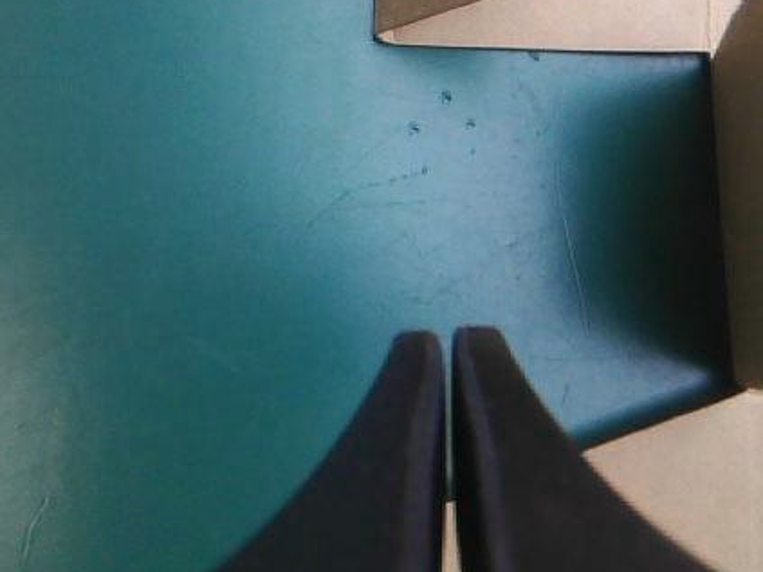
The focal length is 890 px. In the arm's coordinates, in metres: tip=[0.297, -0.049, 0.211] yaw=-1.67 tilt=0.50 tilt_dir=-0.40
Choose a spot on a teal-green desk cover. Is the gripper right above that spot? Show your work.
Teal-green desk cover: pixel (143, 132)
Where the gripper would land: (368, 327)
Gap right in the picture ≈ -0.062 m
Gap up in the picture ≈ 0.056 m
Picture right, in the arm's axes = (cos(yaw), sin(yaw)) = (cos(-1.67), sin(-1.67)) = (-0.099, -0.995)
Picture up, in the arm's axes = (-sin(yaw), cos(yaw)) = (0.995, -0.099)
Move = gap right × picture right + gap up × picture up = -0.062 × (-0.099, -0.995) + 0.056 × (0.995, -0.099) = (0.062, 0.056) m
Goal = tip + move = (0.297, -0.049) + (0.062, 0.056) = (0.359, 0.007) m
Length of the move = √(0.062² + 0.056²) = 0.084 m
Lined up (within 0.02 m)? 0.084 ≥ 0.02, so no
